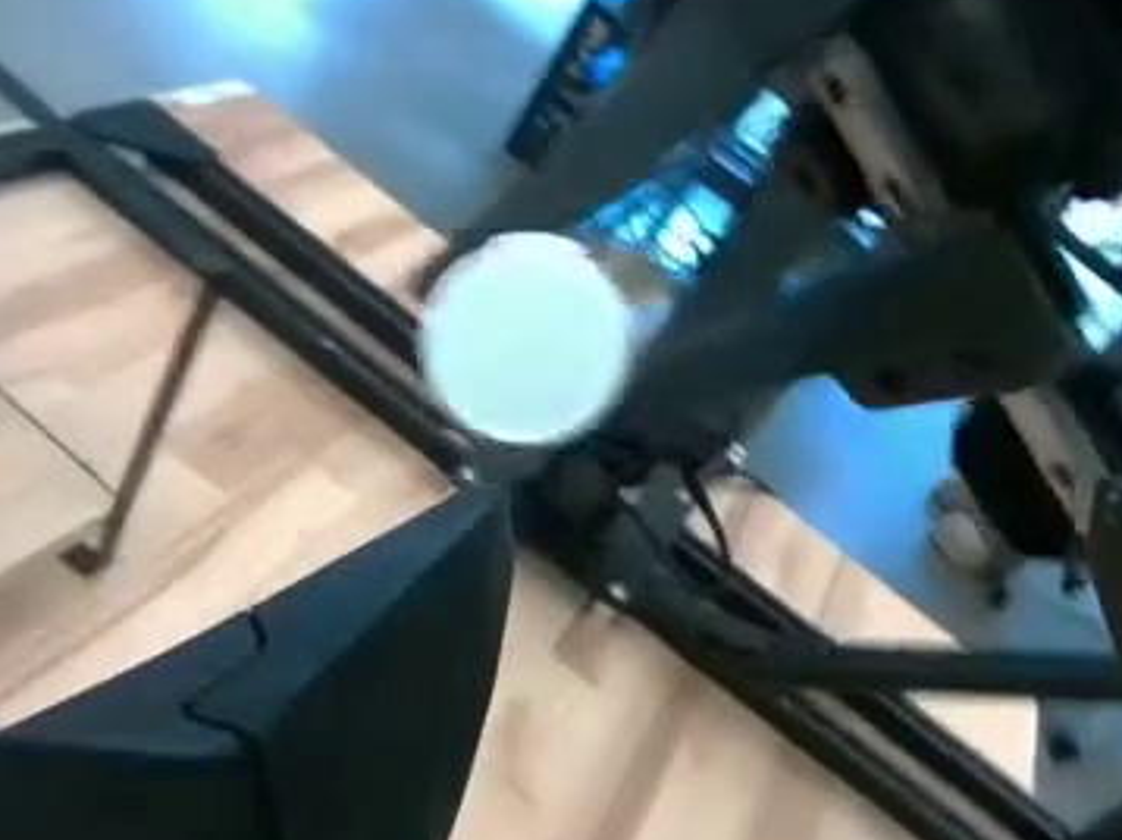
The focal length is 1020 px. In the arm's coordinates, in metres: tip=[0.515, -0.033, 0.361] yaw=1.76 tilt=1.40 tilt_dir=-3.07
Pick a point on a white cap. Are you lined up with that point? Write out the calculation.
White cap: pixel (528, 343)
Going straight down, the gripper lands: below the image
Error right in the image: about -0.031 m
Error up in the image: about 0.027 m
Image right, in the arm's axes = (cos(yaw), sin(yaw)) = (cos(1.76), sin(1.76)) = (-0.188, 0.982)
Image up, in the arm's axes = (-sin(yaw), cos(yaw)) = (-0.982, -0.188)
Move = error right * image right + error up * image up = -0.031 * (-0.188, 0.982) + 0.027 * (-0.982, -0.188) = (-0.021, -0.036) m
New position = tip + move = (0.515, -0.033) + (-0.021, -0.036) = (0.494, -0.069) m
Distance to move = sqrt((-0.021)^2 + (-0.036)^2) = 0.042 m
Lined up (within 0.02 m)? 0.042 >= 0.02, so no
